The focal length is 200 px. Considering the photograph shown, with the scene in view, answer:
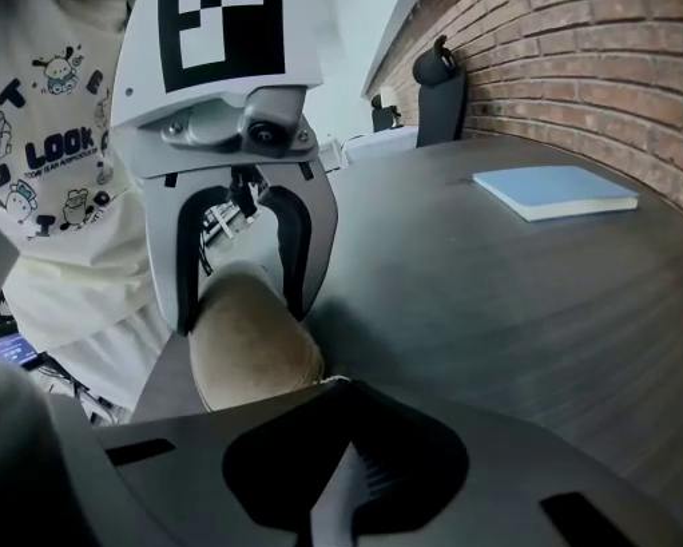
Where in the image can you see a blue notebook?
(555, 193)

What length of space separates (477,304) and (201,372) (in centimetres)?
19.0

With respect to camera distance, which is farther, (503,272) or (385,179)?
(385,179)

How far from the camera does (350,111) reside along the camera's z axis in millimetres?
2564

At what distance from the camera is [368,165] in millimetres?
560

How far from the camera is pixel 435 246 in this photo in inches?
7.44

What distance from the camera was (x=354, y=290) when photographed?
183mm

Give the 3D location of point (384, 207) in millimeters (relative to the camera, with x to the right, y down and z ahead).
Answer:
(64, -100, 295)

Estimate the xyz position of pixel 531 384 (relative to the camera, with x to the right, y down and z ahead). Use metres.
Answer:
(0.103, 0.060, 0.074)

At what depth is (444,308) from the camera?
0.441ft

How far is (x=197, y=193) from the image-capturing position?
98 mm

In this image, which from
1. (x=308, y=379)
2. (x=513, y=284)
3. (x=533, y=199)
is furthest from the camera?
(x=533, y=199)

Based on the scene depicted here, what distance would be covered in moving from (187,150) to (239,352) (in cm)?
11.4

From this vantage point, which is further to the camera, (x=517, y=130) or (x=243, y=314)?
(x=517, y=130)

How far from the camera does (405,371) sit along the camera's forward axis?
11.2cm

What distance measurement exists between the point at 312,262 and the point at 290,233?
30 millimetres

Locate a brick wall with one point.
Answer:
(600, 55)

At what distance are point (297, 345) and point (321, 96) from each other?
3496mm

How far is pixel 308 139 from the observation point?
0.120 meters
